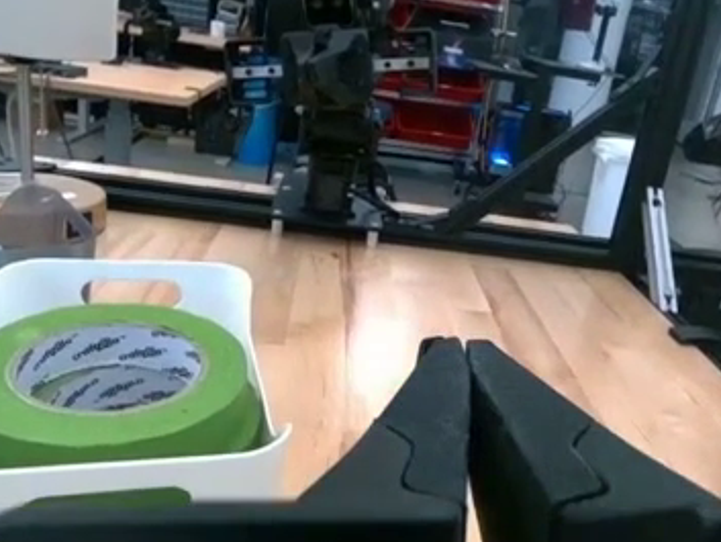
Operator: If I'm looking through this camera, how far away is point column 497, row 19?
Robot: Around 4232 millimeters
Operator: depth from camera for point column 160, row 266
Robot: Around 415 millimeters
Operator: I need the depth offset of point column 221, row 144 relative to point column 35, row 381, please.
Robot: Around 2178 millimeters
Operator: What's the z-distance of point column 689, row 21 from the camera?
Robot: Around 668 millimeters
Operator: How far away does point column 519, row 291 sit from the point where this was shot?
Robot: Around 675 millimeters
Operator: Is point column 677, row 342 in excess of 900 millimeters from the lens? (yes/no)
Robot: No
